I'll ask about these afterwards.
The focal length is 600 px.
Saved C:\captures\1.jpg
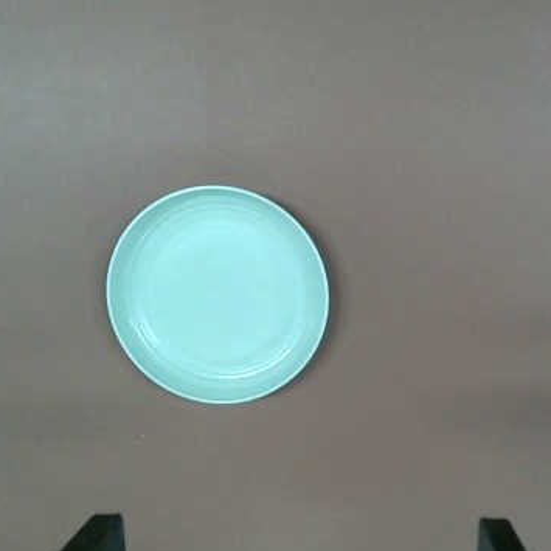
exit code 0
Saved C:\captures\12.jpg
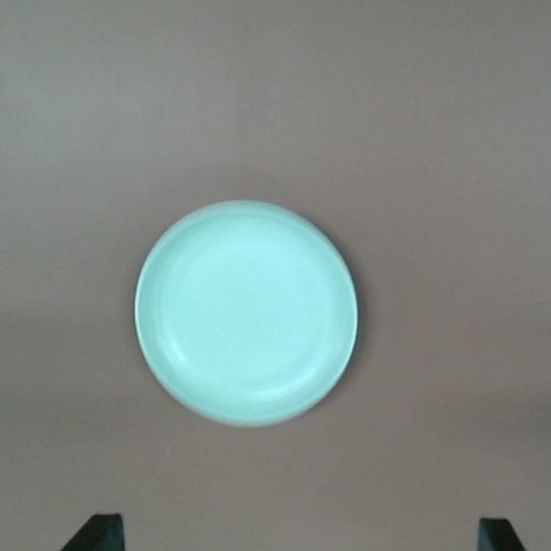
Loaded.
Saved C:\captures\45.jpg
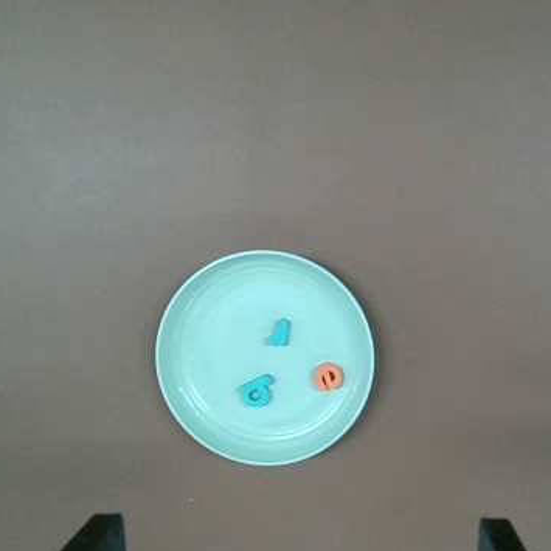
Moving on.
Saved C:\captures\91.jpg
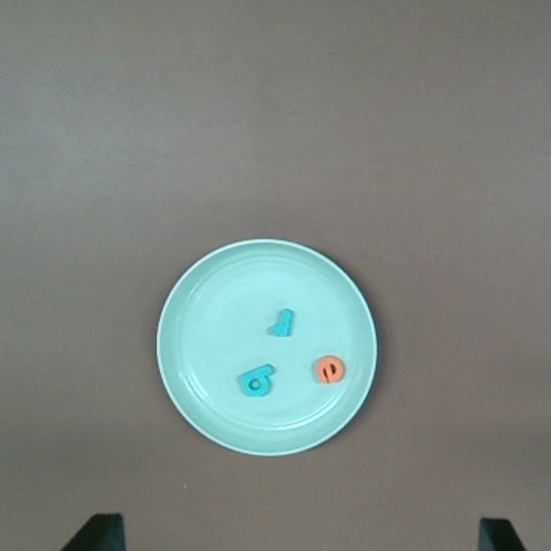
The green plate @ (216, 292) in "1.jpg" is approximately 8 inches in width.
